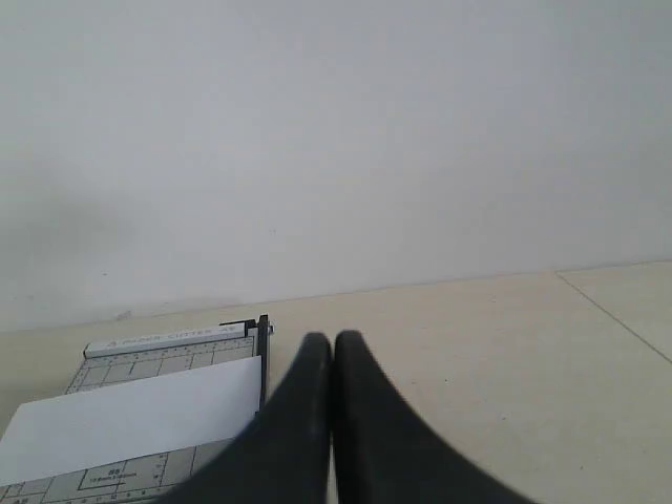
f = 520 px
Quick one: depth of the paper located at <131, 420>?
Answer:
43.0 centimeters
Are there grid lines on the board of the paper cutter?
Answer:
Yes, there are.
Estimate depth: pixel <437, 407>.
Answer:
47.0 centimeters
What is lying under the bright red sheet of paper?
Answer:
The sheet is white, not red; a paper cutter is under it.
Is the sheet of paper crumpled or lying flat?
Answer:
The sheet of paper is lying flat.
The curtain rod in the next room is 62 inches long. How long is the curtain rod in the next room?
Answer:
The curtain rod is 62 inches long.
Going by depth from the camera, is pixel <33, 56> the nearer one relative to pixel <442, 448>? Reply YES or NO.
Answer:
NO
